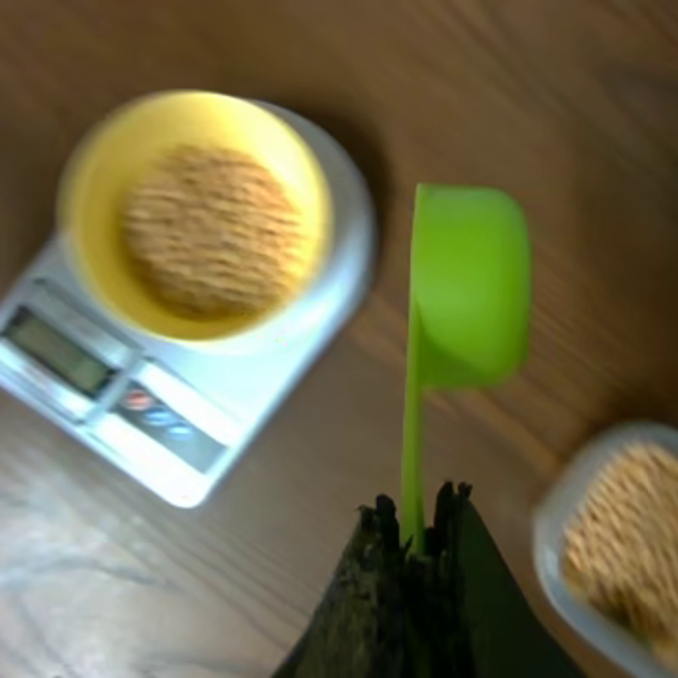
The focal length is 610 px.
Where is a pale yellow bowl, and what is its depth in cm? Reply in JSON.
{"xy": [200, 119], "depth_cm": 30.4}
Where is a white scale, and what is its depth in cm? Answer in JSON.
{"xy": [166, 403], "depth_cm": 34.5}
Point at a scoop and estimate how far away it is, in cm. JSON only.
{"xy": [471, 260], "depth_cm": 11.6}
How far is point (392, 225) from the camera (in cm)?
38.3
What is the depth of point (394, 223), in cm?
38.3
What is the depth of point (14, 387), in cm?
33.9
